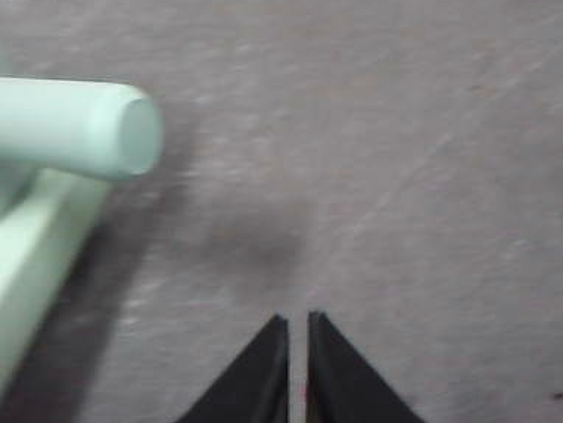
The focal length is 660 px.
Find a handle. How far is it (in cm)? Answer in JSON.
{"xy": [98, 128], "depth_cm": 19.6}
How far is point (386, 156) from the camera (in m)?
0.38
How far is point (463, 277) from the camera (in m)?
0.30
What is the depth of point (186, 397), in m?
0.26
